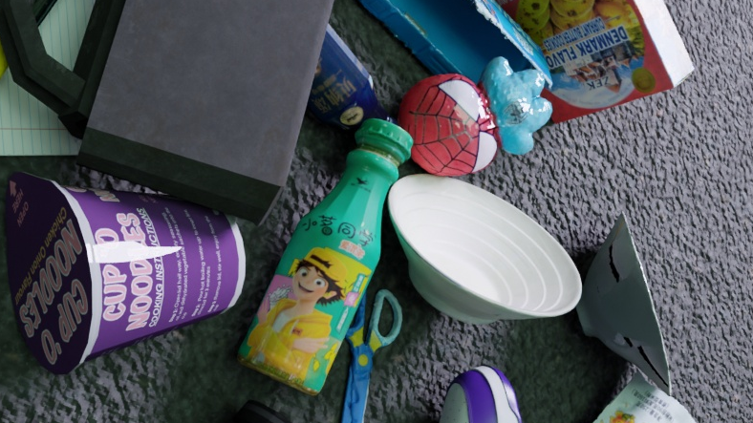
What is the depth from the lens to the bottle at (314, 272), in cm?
66.0
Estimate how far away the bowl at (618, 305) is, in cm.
82.8
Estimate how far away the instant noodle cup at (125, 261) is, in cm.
58.0
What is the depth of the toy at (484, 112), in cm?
74.5
